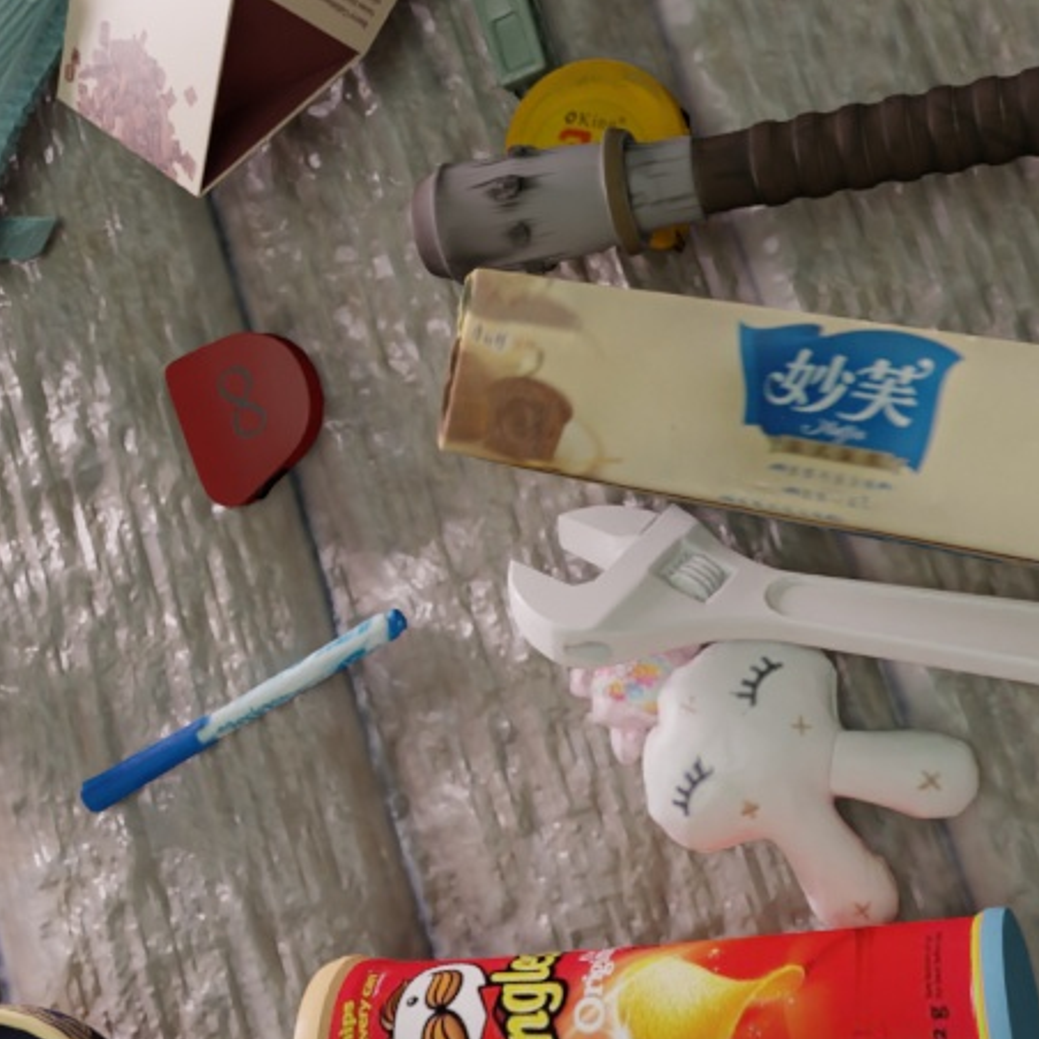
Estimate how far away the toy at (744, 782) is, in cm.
66.0
